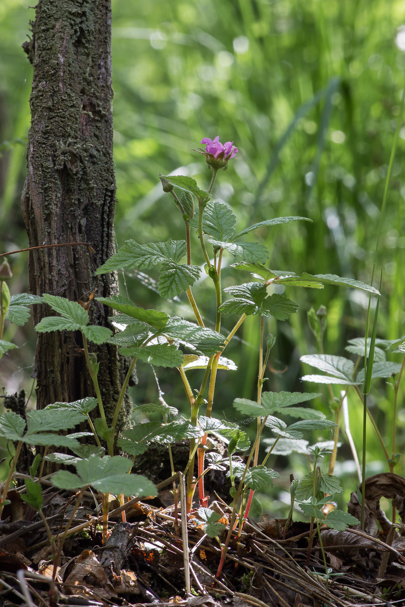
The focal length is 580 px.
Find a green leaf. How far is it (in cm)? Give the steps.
Pixel: (106, 477)
Edges: (57, 472), (153, 484)
Apparent size = √((153 − 57)² + (484 − 472)²) = 97 px
Real size ≈ 4.6 cm
Distance from the camera = focal length × real size ÷ apparent size = 580 × 4.6 ÷ 97 = 27.5 cm
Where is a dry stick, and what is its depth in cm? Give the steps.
Pixel: (185, 532)
Edges: (181, 474), (188, 594)
Apparent size = √((188 − 181)² + (594 − 474)²) = 120 px
Real size ≈ 6.8 cm
Distance from the camera = focal length × real size ÷ apparent size = 580 × 6.8 ÷ 120 = 32.9 cm
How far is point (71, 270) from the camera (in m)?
0.413
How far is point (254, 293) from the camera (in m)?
0.353
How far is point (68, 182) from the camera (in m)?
0.413
